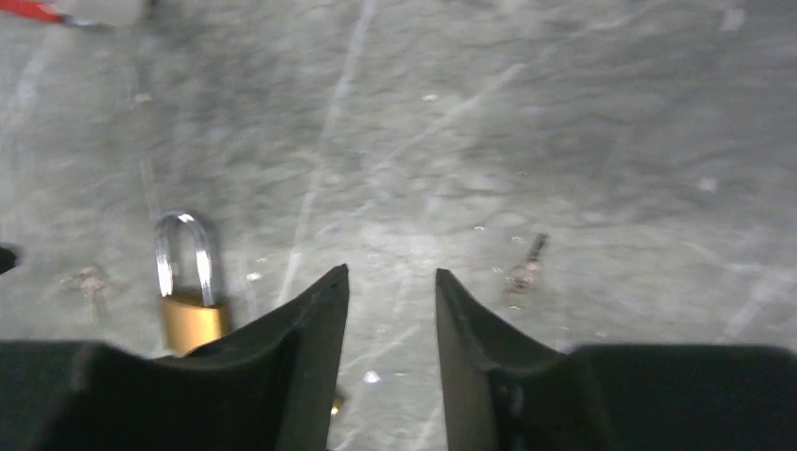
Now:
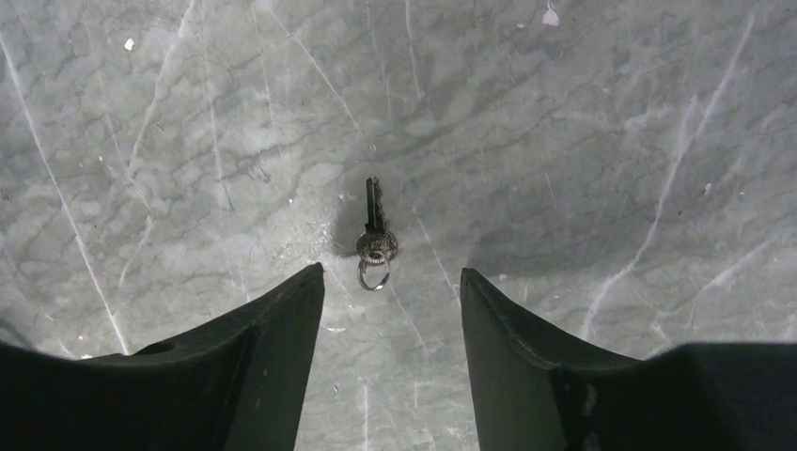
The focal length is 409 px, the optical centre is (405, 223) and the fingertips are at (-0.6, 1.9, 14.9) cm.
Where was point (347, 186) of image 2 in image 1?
[523, 233]
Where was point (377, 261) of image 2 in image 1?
[519, 290]
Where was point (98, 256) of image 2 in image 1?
[314, 210]
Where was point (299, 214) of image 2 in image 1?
[479, 239]
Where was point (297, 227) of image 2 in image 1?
[472, 246]
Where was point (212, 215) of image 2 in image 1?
[417, 215]
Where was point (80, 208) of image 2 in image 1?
[326, 175]
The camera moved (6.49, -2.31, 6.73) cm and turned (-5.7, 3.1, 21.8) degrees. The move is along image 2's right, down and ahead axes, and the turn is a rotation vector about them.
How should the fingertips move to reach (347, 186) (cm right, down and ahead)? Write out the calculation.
Same point in image 1: (523, 233)
Lens distortion: small
Without the rotation = (523, 233) rotated by (5.7, -3.1, -21.8) degrees = (488, 153)
Shift in x = 488 - 347 = 141 px
Pixels from centre = 488 - 405 = 83 px
Depth = (focal length * move right - pixels from centre * move ahead) / shift = (409 * 6.49 - 83 * 6.73) / 141 = (2654.41 - 558.59) / 141 = 2095.82 / 141 = 14.9 cm
Right of the camera = (x - centre x) * depth / focal length = (347 - 405) * 14.9 / 409 = -2.1 cm
Down from the camera = (y - centre y) * depth / focal length = (186 - 223) * 14.9 / 409 = -1.3 cm
From the fingertips = (right, down, depth) - fingertips = (-2.1, -1.3, 14.9) - (-0.6, 1.9, 14.9) = (-1.5, -3.2, 0.0) cm
Would the fingertips close on that exact spot? no
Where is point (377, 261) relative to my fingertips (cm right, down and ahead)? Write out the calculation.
Same point in image 1: (519, 290)
Lens distortion: small
Without the rotation = (519, 290) rotated by (5.7, -3.1, -21.8) degrees = (504, 207)
Shift in x = 504 - 377 = 127 px
Pixels from centre = 504 - 405 = 99 px
Depth = (focal length * move right - pixels from centre * move ahead) / shift = (409 * 6.49 - 99 * 6.73) / 127 = (2654.41 - 666.27) / 127 = 1988.14 / 127 = 15.7 cm
Right of the camera = (x - centre x) * depth / focal length = (377 - 405) * 15.7 / 409 = -1.1 cm
Down from the camera = (y - centre y) * depth / focal length = (261 - 223) * 15.7 / 409 = 1.5 cm
From the fingertips = (right, down, depth) - fingertips = (-1.1, 1.5, 15.7) - (-0.6, 1.9, 14.9) = (-0.5, -0.4, 0.8) cm
Would the fingertips close on that exact spot? maybe
